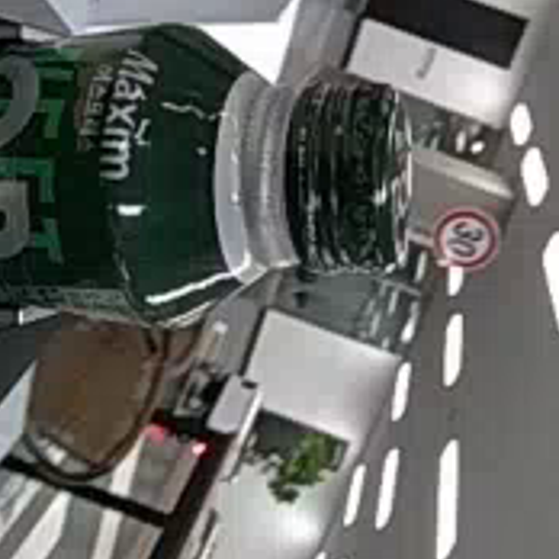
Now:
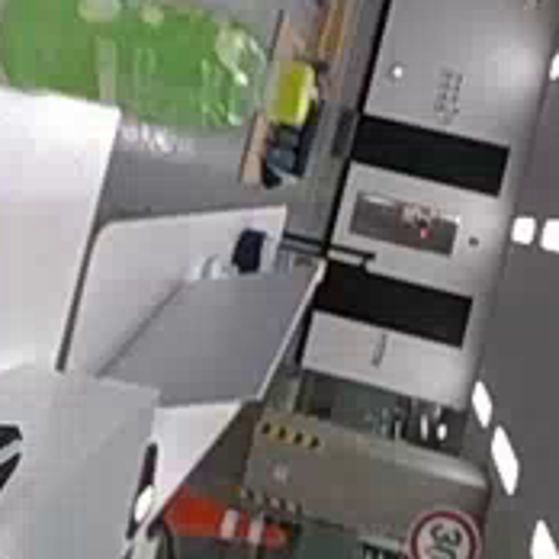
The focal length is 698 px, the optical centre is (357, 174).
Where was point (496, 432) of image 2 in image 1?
[530, 150]
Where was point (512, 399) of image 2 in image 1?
[552, 119]
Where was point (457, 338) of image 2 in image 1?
[506, 60]
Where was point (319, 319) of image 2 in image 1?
[369, 26]
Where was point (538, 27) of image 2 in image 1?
out of view
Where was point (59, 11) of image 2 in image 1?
out of view
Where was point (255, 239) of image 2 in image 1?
out of view
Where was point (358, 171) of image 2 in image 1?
out of view
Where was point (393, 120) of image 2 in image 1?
out of view
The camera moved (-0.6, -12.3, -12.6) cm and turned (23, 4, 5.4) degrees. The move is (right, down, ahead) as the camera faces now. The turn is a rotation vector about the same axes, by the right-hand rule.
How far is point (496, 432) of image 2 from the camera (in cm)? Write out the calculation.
Same point in image 1: (530, 150)
Lens distortion: small
Without the rotation = (530, 150) rotated by (-23, -4, -5.4) degrees = (499, 425)
Disparity in y = 425 - 432 = -7 px, too small to triangulate
Depth ≈ 711.1 cm
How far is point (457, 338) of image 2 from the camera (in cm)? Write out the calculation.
Same point in image 1: (506, 60)
Lens distortion: small
Without the rotation = (506, 60) rotated by (-23, -4, -5.4) degrees = (459, 332)
Disparity in y = 332 - 338 = -6 px, too small to triangulate
Depth ≈ 851.8 cm
